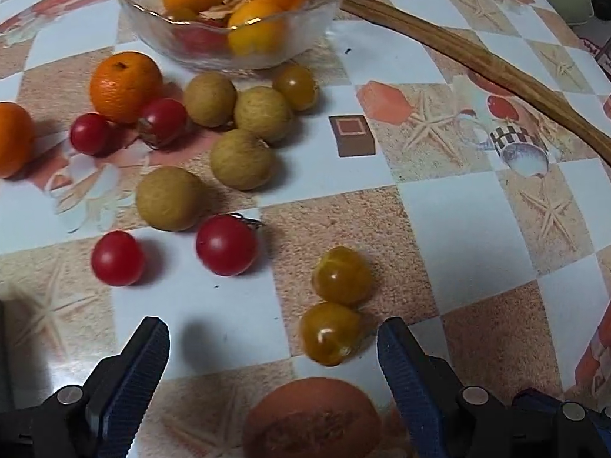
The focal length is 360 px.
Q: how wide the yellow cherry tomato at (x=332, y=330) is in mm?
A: 22 millimetres
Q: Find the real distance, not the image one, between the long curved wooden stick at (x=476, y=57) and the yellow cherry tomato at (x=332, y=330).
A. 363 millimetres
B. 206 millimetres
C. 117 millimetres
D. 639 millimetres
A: B
